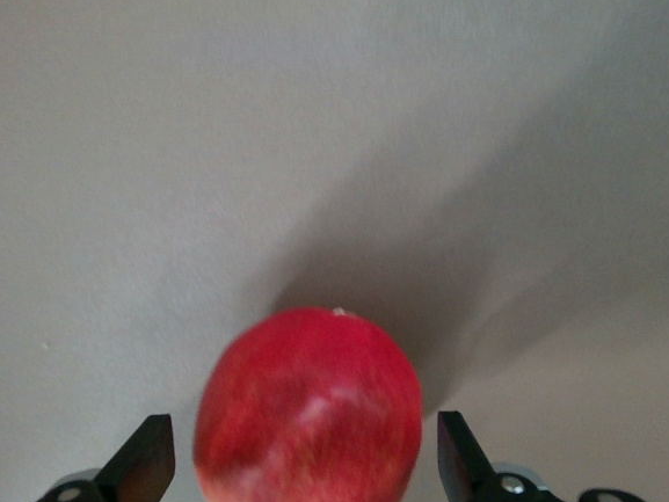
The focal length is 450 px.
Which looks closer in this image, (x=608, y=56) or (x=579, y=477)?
(x=608, y=56)

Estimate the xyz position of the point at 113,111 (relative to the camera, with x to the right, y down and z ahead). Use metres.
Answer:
(-0.084, -0.053, 0.171)

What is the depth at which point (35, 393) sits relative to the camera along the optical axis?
0.21 meters

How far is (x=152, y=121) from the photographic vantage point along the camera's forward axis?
170mm

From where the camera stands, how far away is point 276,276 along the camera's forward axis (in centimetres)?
18.0

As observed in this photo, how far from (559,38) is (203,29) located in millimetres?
124

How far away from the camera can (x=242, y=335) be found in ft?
0.50

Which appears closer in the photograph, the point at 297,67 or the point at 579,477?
the point at 297,67

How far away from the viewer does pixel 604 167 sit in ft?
0.53

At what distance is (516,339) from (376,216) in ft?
0.24

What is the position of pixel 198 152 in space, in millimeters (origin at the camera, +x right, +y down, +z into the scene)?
(-52, -38, 171)

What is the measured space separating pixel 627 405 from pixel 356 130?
0.510ft

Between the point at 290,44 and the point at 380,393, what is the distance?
0.400ft

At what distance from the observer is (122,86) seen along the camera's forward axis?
0.17m

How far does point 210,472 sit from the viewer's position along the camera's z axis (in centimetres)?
13.2

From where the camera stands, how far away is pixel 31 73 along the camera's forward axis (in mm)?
170

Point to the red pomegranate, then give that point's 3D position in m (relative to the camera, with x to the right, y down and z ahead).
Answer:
(307, 416), at (-0.007, 0.047, 0.125)

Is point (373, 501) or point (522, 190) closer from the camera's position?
point (373, 501)
